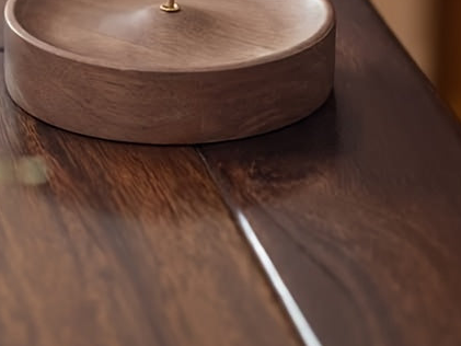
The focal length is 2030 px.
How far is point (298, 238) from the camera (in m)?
0.52
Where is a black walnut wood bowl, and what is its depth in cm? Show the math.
Pixel: (169, 56)
Edges: (4, 49), (333, 49)
Span in the image = 333 - 4 = 329 px
Actual span ≈ 9.5 cm
Depth = focal length × actual span / span in the image = 2030 × 9.5 / 329 = 58.6 cm
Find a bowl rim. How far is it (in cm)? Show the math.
Pixel: (164, 70)
Edges: (3, 18), (332, 27)
Span in the image = √((332 - 3)² + (27 - 18)²) = 329 px
Actual span ≈ 9.5 cm
Depth = focal length × actual span / span in the image = 2030 × 9.5 / 329 = 58.6 cm
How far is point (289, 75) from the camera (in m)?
0.57
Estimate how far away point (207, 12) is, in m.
0.61
